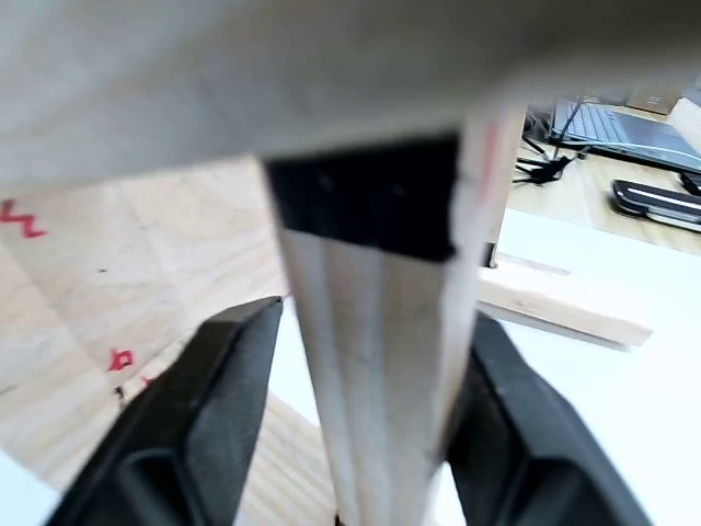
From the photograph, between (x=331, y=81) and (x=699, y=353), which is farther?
(x=699, y=353)

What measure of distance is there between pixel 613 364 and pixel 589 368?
1.8cm

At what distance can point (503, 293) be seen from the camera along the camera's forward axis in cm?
21.9

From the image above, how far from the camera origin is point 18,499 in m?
0.122

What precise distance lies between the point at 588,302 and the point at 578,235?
5.34 inches

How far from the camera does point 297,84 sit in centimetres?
4.1

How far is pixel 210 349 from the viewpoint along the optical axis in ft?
0.221

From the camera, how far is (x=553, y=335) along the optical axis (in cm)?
21.2

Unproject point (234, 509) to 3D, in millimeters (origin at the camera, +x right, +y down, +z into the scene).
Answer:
(-25, 49, 72)

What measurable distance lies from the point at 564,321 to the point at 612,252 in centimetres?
13.1

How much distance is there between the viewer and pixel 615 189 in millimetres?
390

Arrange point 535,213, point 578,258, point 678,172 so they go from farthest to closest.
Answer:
point 678,172, point 535,213, point 578,258

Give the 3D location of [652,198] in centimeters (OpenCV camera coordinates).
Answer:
(33.9, -9.4, 37.1)

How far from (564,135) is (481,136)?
65.6cm

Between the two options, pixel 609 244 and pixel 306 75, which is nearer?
pixel 306 75

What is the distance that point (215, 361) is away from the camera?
65 mm

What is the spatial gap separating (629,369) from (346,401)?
21.1 cm

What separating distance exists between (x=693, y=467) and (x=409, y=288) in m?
0.204

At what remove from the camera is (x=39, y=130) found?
0.206 ft

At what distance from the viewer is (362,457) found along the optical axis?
2.83 inches

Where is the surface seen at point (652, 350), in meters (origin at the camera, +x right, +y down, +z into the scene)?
(0.189, 0.042, 0.208)

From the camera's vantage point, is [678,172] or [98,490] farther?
[678,172]

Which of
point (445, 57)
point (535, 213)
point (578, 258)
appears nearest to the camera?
point (445, 57)
